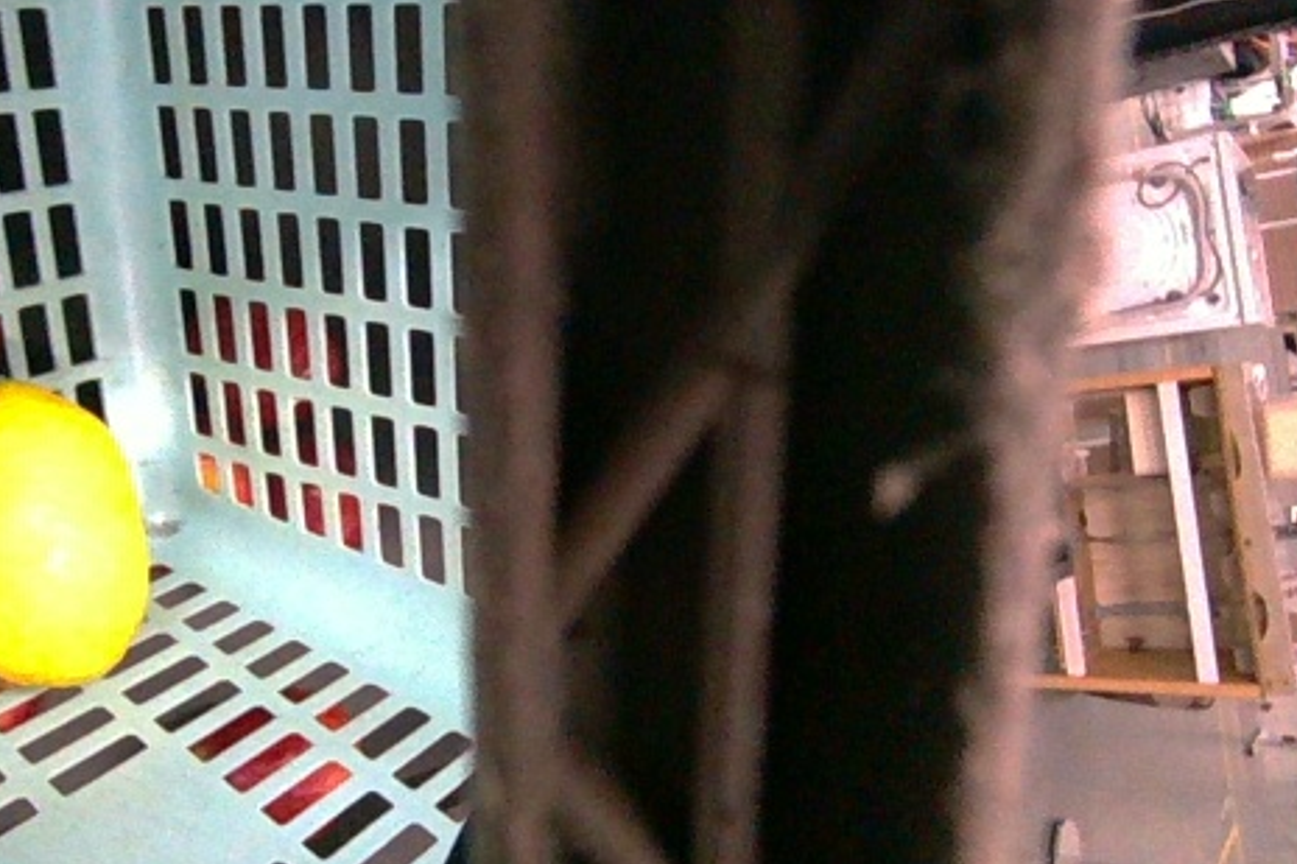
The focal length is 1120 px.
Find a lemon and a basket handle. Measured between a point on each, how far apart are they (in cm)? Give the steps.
Lemon: at (26, 532), depth ≈ 28.2 cm
Basket handle: at (306, 211), depth ≈ 29.1 cm
Difference in the image plane ≈ 10.8 cm
Depth difference = 29.1 − 28.2 = 0.9 cm
Distance = √(difference in the image plane² + depth difference²) = √(10.8² + 0.9²) = 10.8 cm
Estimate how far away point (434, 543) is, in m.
0.297
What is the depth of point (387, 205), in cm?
27.3
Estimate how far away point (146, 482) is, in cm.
35.6
